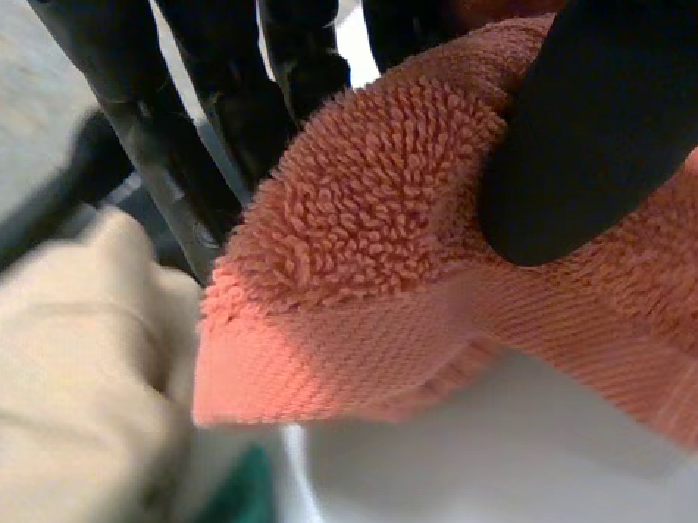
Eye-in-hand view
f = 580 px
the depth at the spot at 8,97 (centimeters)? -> 51.4
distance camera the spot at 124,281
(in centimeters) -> 13.9
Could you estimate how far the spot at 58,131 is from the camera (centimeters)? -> 53.4
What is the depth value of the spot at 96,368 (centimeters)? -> 12.6
